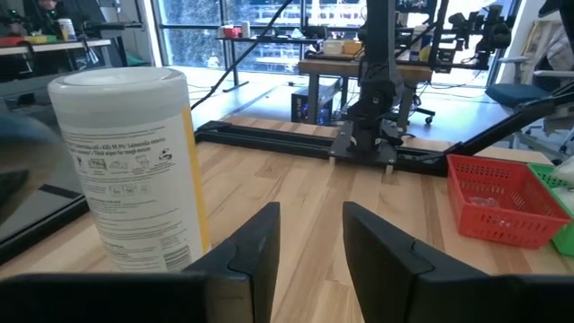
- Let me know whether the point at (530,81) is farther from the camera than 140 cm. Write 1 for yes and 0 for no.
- 1
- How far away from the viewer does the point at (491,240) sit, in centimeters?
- about 37.5 cm
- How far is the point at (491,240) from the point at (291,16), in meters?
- about 4.383 m
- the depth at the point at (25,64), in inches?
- about 111.1 in
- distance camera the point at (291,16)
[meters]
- about 4.148 m
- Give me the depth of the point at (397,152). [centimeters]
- about 57.8 cm
